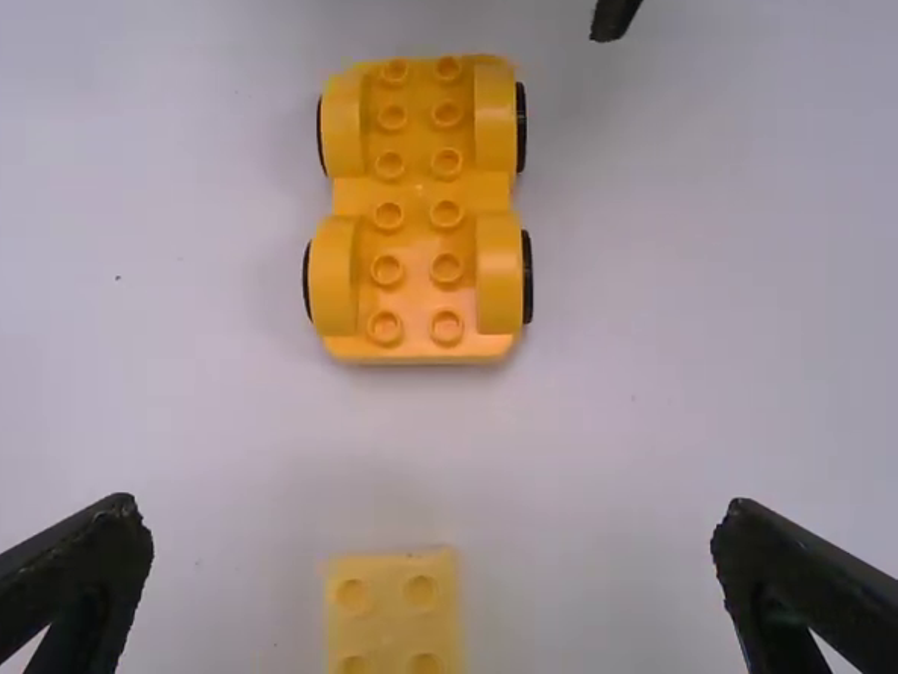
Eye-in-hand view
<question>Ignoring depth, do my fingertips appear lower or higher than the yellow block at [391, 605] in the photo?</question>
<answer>Higher</answer>
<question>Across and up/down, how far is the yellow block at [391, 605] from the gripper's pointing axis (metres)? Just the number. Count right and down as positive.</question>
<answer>(-0.009, 0.049)</answer>
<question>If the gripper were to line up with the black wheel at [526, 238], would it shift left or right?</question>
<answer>right</answer>
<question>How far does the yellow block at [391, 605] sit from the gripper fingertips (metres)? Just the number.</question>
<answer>0.056</answer>
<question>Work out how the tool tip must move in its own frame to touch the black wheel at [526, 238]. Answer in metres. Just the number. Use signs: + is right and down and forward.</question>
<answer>(0.026, -0.021, 0.083)</answer>
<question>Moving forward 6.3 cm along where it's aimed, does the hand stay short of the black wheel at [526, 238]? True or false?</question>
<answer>True</answer>
